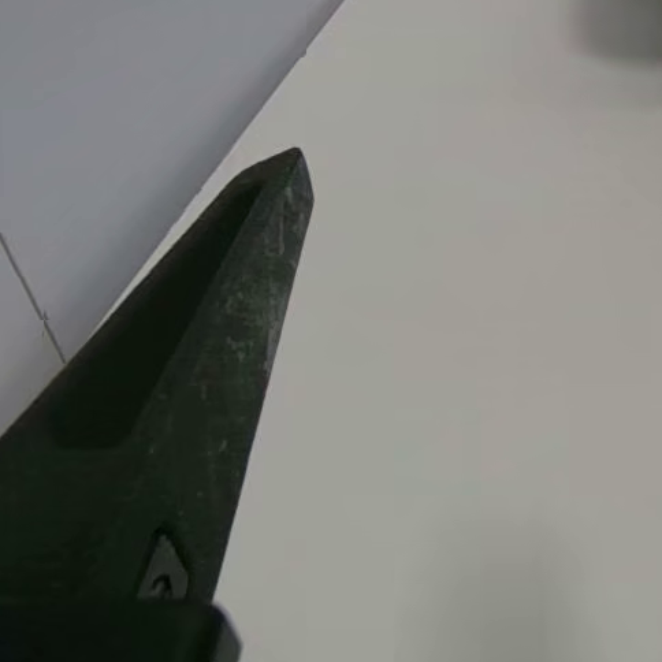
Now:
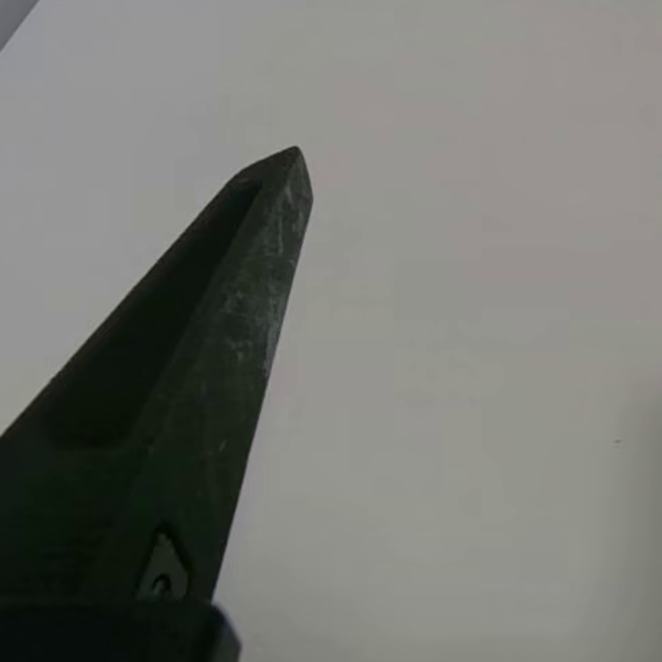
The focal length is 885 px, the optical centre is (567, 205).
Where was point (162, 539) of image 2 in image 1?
on the gripper
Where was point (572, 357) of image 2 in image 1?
[629, 576]
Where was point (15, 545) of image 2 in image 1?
on the gripper
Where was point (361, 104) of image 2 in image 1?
[469, 318]
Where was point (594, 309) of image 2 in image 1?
[650, 535]
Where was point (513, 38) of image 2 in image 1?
[600, 275]
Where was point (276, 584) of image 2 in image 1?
out of view
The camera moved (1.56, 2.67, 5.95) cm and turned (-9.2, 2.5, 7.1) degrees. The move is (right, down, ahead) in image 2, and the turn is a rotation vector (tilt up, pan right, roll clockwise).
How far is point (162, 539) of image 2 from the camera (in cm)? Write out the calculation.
Match in image 1: it moves with the camera, so can't triangulate
Depth ≈ 7.4 cm
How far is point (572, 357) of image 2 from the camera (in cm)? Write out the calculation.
Match in image 1: (629, 576)
Lens distortion: small
Without the rotation = (629, 576) rotated by (9.2, -2.5, -7.1) degrees = (623, 410)
Parallax in y = 410 - 357 = 53 px
Pixels from centre = 410 - 205 = 205 px
Depth = (focal length × move down - pixels from centre × move ahead) / parallax = (885 × 2.67 - 205 × 5.95) / 53 = (2362.95 - 1219.75) / 53 = 1143.2 / 53 = 21.6 cm
